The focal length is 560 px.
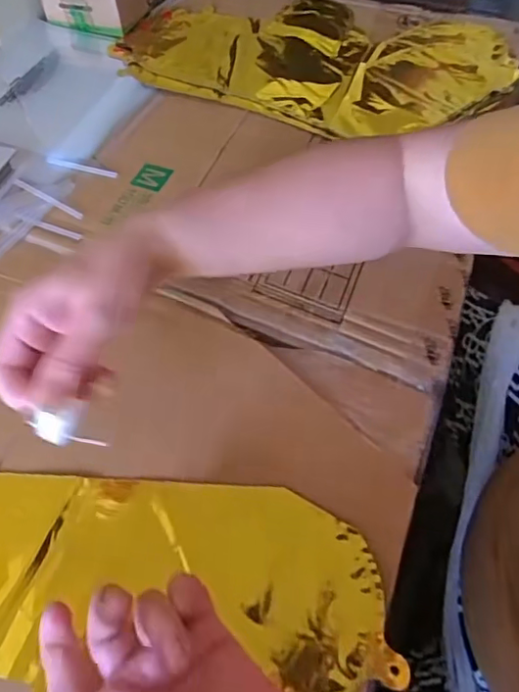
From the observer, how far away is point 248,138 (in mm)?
539

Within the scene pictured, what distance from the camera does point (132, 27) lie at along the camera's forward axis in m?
0.646

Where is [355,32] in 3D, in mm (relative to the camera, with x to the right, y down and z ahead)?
(126, -399, 662)

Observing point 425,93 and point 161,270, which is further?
point 425,93

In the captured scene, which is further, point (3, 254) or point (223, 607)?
point (3, 254)

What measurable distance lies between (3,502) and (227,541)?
0.482 feet

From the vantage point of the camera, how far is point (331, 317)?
457 mm

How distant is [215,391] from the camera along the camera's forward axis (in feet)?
1.463

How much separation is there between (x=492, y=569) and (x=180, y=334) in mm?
307

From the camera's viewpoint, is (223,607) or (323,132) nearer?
(223,607)

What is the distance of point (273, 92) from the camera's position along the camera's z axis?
1.918 feet

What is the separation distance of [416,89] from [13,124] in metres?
0.464

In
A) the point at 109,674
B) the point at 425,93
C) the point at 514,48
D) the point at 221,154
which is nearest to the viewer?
the point at 109,674

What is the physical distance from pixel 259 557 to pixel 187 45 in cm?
57.1

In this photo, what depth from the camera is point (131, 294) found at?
31.0 centimetres

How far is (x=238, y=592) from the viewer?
14.45 inches

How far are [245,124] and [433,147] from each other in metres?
0.244

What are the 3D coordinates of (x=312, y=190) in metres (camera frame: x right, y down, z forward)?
(0.037, -0.108, 0.375)

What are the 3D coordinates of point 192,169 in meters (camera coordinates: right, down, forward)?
(-0.066, -0.176, 0.525)

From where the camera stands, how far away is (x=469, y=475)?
25.39 inches

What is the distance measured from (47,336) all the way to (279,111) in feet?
1.293

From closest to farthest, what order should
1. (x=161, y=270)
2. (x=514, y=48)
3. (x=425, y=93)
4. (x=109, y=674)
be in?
(x=109, y=674)
(x=161, y=270)
(x=425, y=93)
(x=514, y=48)

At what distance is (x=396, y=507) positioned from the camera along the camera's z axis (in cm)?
39.9
